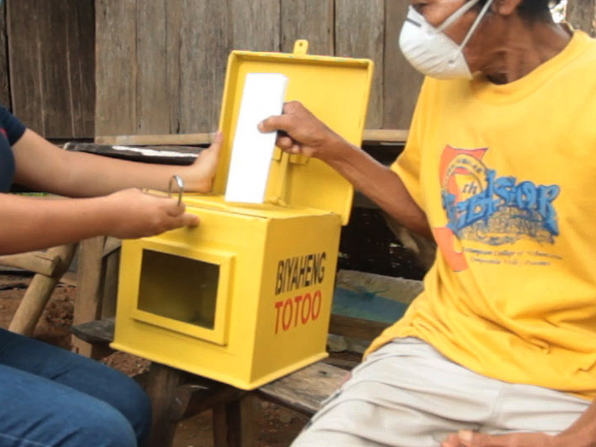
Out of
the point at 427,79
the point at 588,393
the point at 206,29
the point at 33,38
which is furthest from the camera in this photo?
the point at 33,38

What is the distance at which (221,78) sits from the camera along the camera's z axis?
345cm

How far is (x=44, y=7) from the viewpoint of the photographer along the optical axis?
15.3 ft

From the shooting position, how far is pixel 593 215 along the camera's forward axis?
69.2 inches

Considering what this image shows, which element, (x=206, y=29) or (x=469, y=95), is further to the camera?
(x=206, y=29)

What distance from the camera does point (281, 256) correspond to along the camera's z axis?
2.07 m

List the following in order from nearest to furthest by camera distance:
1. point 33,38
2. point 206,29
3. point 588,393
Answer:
1. point 588,393
2. point 206,29
3. point 33,38

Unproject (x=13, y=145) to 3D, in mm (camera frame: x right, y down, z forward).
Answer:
(-803, -221, 2284)

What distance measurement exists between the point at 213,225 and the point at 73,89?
3.10 metres

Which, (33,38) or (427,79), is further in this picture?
(33,38)

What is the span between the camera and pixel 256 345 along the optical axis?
205 centimetres

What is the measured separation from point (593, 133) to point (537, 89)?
164 millimetres

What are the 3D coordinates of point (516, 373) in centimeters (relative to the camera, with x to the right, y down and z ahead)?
(44, 31, 179)

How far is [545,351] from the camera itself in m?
1.79

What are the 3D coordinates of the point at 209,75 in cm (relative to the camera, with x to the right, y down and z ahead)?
(-38, -61, 348)

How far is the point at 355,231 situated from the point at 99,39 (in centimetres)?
179

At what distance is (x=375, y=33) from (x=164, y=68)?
3.05 ft

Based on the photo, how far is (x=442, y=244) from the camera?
2.00 metres

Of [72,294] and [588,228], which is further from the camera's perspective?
[72,294]

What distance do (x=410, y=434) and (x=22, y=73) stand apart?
3495 mm

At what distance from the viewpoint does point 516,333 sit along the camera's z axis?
6.00 ft

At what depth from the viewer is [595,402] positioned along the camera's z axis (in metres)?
1.62

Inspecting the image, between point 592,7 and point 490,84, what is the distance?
4802mm
